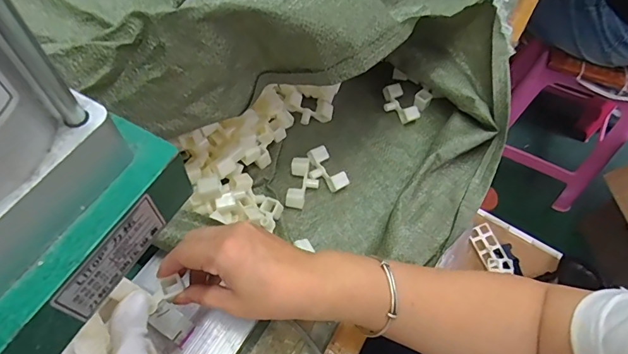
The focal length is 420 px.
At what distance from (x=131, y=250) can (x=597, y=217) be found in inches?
44.85

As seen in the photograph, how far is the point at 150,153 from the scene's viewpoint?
170mm

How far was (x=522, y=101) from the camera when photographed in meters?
1.233

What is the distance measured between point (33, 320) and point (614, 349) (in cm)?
31.7

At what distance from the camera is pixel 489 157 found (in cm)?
48.2

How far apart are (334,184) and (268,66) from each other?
16.7 centimetres

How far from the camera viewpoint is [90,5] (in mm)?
417

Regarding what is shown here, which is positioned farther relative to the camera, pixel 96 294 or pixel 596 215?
pixel 596 215

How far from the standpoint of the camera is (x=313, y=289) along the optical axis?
0.309 m

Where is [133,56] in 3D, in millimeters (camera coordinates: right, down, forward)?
(-140, -94, 324)

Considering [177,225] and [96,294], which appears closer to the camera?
[96,294]

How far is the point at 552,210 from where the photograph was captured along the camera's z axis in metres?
1.297

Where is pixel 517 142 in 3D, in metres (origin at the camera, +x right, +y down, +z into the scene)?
(0.732, -0.124, 1.500)

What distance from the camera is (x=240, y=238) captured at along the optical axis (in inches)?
11.97

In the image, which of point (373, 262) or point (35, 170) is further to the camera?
point (373, 262)

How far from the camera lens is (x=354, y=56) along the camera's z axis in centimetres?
36.9

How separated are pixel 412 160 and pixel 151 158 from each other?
1.351 ft

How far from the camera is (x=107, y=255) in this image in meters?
0.158

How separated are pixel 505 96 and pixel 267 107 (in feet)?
0.940

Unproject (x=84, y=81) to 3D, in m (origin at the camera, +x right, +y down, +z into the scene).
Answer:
(-0.182, -0.076, 0.329)

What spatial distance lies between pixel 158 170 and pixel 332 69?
0.789ft

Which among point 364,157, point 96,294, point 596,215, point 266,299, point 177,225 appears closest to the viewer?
point 96,294

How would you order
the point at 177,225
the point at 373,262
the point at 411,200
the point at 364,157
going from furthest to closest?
the point at 364,157
the point at 411,200
the point at 177,225
the point at 373,262
